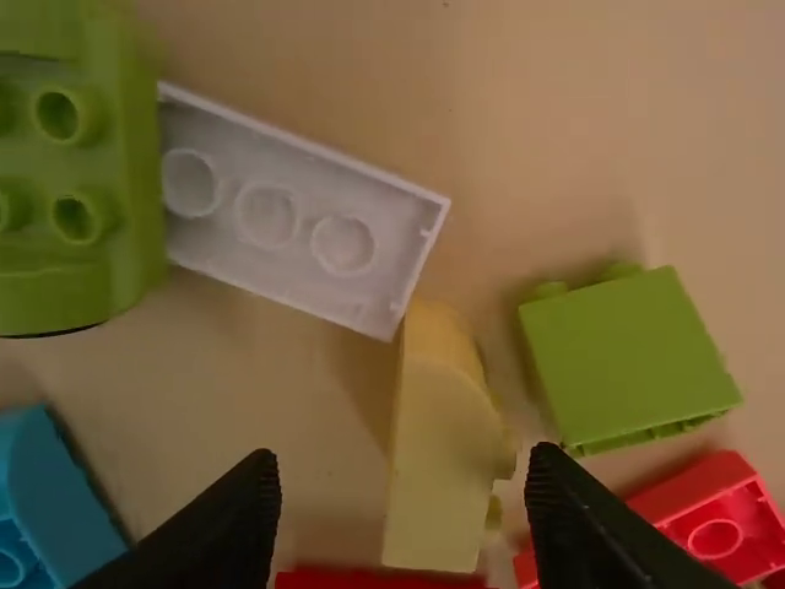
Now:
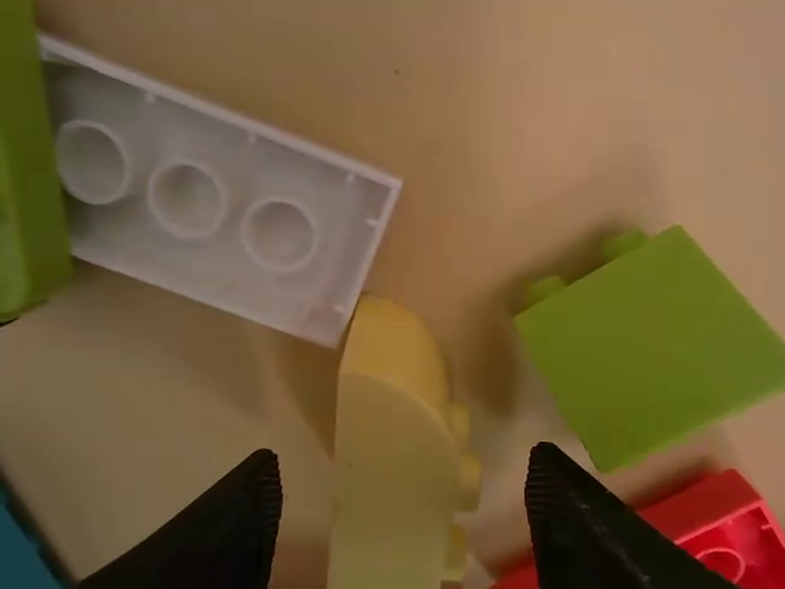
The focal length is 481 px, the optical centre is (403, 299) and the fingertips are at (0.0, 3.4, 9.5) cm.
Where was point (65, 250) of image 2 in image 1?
[163, 257]
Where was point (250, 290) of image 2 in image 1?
[318, 291]
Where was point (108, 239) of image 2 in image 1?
[199, 248]
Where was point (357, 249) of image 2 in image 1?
[411, 256]
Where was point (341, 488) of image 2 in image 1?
[400, 457]
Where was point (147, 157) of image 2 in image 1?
[236, 179]
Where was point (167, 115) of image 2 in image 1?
[255, 144]
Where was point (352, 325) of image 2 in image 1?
[405, 322]
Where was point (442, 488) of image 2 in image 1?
[482, 459]
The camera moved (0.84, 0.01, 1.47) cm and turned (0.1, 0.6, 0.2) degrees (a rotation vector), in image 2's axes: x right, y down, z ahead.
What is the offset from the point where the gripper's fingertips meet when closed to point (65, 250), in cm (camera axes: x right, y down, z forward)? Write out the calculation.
In image 1: (163, 257)
Lens distortion: small
With the camera's turn undone = (163, 257) rotated by (-0.1, -0.6, -0.2) degrees = (157, 258)
Disparity in x = 157 - 65 = 92 px
Pixels from centre = 157 - 403 = -246 px
Depth = (focal length * move right - pixels from centre * move ahead) / disparity = (481 * 0.84 - (-246) * 1.47) / 92 = (404.04 - (-361.62)) / 92 = 765.66 / 92 = 8.3 cm
Right of the camera = (x - centre x) * depth / focal length = (65 - 403) * 8.3 / 481 = -5.8 cm
Down from the camera = (y - centre y) * depth / focal length = (250 - 299) * 8.3 / 481 = -0.8 cm
Offset = (right, down, depth) - fingertips = (-5.8, -0.8, 8.3) - (0.0, 3.4, 9.5) = (-5.8, -4.2, -1.2) cm
Between the fingers? no
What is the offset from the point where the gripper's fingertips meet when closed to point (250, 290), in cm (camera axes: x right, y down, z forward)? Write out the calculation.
In image 1: (318, 291)
Lens distortion: small
With the camera's turn undone = (318, 291) rotated by (-0.1, -0.6, -0.2) degrees = (313, 292)
Disparity in x = 313 - 250 = 63 px
Pixels from centre = 313 - 403 = -90 px
Depth = (focal length * move right - pixels from centre * move ahead) / disparity = (481 * 0.84 - (-90) * 1.47) / 63 = (404.04 - (-132.3)) / 63 = 536.34 / 63 = 8.5 cm
Right of the camera = (x - centre x) * depth / focal length = (250 - 403) * 8.5 / 481 = -2.7 cm
Down from the camera = (y - centre y) * depth / focal length = (290 - 299) * 8.5 / 481 = -0.2 cm
Offset = (right, down, depth) - fingertips = (-2.7, -0.2, 8.5) - (0.0, 3.4, 9.5) = (-2.7, -3.6, -1.0) cm
Between the fingers? no
